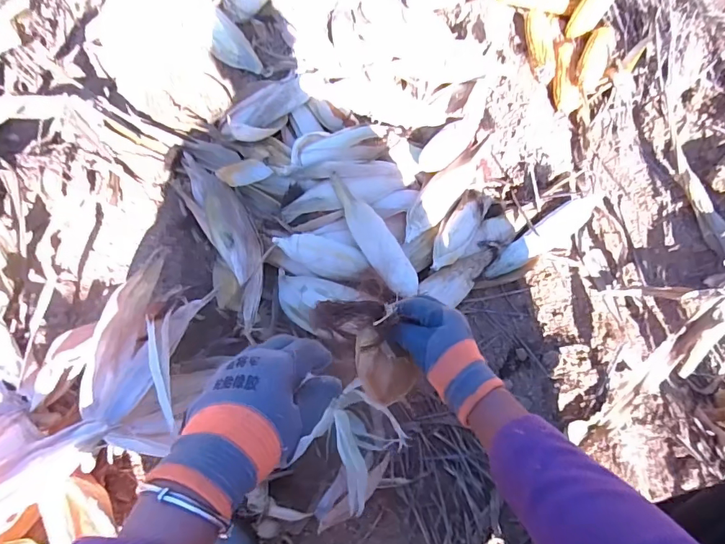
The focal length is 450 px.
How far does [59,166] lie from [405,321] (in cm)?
72.2

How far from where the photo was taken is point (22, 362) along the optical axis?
0.62 m

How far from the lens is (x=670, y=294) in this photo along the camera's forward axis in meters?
0.70

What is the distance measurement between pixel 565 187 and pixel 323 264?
46.0 cm

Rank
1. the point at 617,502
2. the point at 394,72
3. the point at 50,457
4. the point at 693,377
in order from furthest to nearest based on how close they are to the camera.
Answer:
the point at 394,72
the point at 693,377
the point at 50,457
the point at 617,502

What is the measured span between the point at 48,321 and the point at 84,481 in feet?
1.08

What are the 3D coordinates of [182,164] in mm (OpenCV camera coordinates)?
(-311, -188, 796)

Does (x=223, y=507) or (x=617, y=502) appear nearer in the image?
(x=223, y=507)

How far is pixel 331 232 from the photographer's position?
769 millimetres

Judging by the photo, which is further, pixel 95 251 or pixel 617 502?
pixel 95 251

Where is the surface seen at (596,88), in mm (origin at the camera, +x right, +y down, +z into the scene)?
(453, -354, 857)

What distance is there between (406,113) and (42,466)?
77.7cm

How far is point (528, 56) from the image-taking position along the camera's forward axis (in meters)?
0.91

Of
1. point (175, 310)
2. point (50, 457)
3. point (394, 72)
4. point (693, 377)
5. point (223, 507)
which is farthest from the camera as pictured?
point (394, 72)

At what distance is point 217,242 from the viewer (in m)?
0.72

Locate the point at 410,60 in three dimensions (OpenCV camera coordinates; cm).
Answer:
(10.0, -43.1, 91.8)

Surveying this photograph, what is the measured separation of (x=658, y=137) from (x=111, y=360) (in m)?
0.99

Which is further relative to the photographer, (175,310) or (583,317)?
(583,317)

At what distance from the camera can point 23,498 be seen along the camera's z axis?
507mm

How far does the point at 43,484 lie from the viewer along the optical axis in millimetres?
518

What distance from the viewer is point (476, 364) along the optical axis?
1.406 feet

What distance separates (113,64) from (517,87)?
83.2 cm

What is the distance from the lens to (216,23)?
97.8 cm
